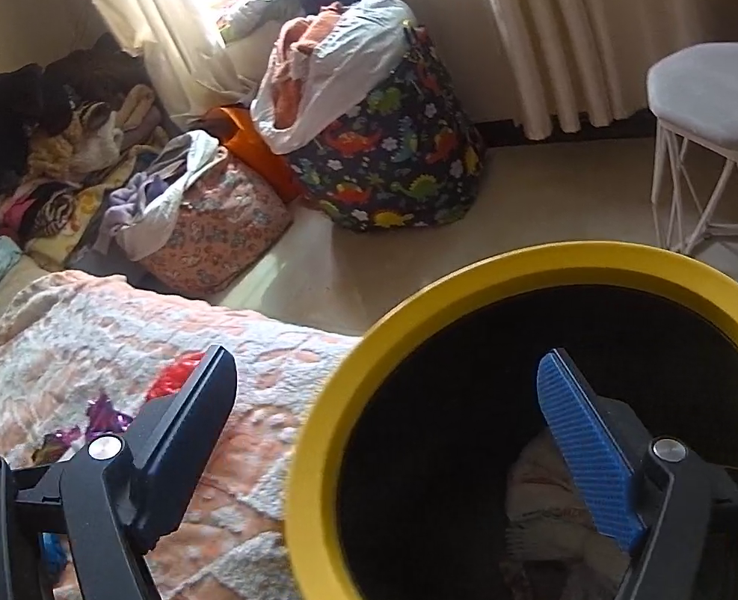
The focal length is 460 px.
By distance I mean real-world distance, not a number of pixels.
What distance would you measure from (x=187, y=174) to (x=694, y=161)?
4.884ft

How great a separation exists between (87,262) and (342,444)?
162.7cm

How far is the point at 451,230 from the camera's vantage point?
3.965ft

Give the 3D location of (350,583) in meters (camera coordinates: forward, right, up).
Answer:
(0.190, -0.010, -0.137)

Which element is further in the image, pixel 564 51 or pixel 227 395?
pixel 564 51

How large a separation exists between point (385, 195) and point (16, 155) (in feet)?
4.645

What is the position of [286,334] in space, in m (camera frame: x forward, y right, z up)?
(0.381, -0.069, -0.029)

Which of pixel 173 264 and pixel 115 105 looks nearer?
pixel 173 264

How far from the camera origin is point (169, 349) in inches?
16.08

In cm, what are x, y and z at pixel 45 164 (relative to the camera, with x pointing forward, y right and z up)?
(135.9, -122.8, 45.8)

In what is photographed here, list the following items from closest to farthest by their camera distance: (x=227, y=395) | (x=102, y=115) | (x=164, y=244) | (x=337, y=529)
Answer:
(x=227, y=395) → (x=337, y=529) → (x=164, y=244) → (x=102, y=115)

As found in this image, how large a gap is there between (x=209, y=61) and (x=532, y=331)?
166.5 centimetres

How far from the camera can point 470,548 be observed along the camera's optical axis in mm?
326

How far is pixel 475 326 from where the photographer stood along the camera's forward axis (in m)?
0.293

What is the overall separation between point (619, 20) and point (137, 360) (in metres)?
1.179

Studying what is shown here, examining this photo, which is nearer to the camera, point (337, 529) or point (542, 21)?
point (337, 529)

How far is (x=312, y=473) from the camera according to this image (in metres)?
0.233

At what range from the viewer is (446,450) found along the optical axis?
31.5 centimetres

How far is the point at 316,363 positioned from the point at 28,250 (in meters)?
1.615

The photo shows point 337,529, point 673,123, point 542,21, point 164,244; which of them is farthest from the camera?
point 164,244

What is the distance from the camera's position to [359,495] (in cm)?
24.8

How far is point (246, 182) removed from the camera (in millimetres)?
1484

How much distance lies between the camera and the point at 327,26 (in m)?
0.986
